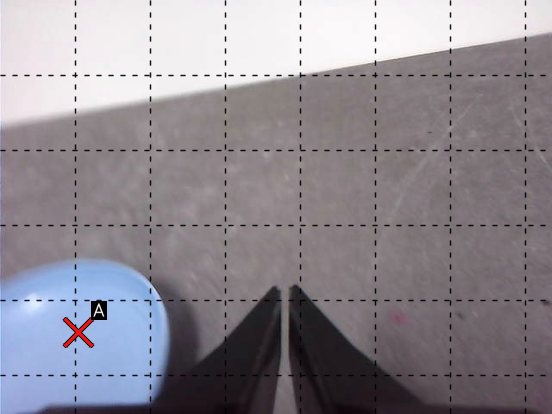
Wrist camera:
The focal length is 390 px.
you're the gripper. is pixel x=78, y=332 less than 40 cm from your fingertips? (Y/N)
Y
